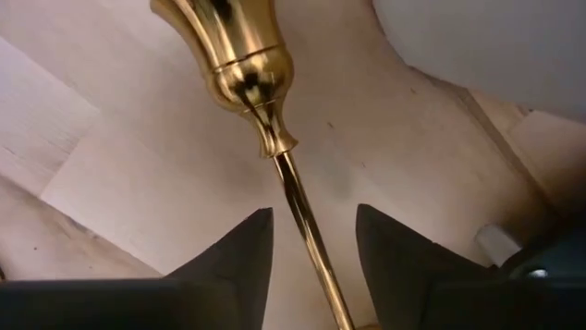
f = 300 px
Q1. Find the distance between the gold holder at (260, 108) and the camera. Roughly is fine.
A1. 77 mm

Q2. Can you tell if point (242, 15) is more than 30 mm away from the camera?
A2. yes

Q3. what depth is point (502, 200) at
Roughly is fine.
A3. 123 mm

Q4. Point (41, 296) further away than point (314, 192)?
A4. no

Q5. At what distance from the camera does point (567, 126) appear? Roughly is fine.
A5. 111 mm

